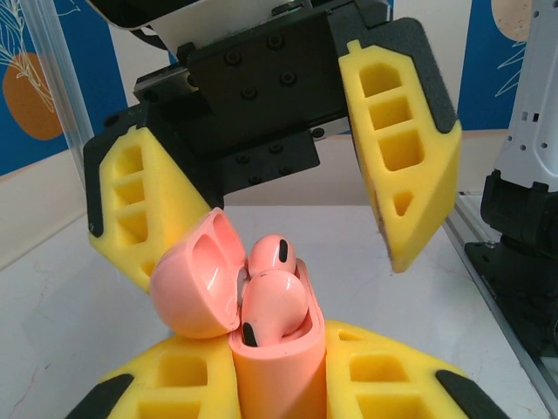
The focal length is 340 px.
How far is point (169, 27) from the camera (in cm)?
11.9
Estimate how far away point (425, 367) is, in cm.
6.4
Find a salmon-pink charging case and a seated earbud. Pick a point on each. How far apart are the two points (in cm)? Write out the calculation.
Salmon-pink charging case: at (193, 285), depth ≈ 6.5 cm
Seated earbud: at (275, 300), depth ≈ 7.3 cm
Offset in the image plane ≈ 1.6 cm
Depth offset = 7.3 − 6.5 = 0.8 cm
Distance = √(offset in the image plane² + depth offset²) = √(1.6² + 0.8²) = 1.8 cm
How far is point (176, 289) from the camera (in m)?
0.066
